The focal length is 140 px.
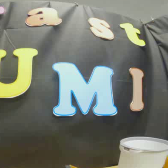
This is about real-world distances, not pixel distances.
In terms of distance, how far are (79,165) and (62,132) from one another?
25.6cm

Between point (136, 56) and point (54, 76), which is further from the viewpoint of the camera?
point (136, 56)

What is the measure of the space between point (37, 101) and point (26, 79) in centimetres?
13.8

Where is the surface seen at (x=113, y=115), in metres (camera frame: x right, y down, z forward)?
(0.181, 0.195, 0.766)

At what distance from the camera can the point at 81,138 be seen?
665 mm

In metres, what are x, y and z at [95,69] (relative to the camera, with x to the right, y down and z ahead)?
(0.070, -0.097, 0.778)

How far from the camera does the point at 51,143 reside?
0.602 metres

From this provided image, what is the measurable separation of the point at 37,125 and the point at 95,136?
326mm

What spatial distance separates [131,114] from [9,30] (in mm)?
932

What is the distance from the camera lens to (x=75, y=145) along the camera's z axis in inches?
25.51

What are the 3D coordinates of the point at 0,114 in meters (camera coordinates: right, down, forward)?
(-0.396, 0.162, 0.536)

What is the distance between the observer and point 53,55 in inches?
28.16

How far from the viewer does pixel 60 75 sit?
27.09 inches

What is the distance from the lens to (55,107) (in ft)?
2.108

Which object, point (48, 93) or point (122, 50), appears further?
point (122, 50)

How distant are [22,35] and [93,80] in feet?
1.601

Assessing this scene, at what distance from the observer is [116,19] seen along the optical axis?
40.47 inches

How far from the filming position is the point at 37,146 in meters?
0.570

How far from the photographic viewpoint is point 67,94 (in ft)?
2.224

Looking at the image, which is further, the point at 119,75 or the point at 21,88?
the point at 119,75

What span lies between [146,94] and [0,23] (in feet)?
3.449
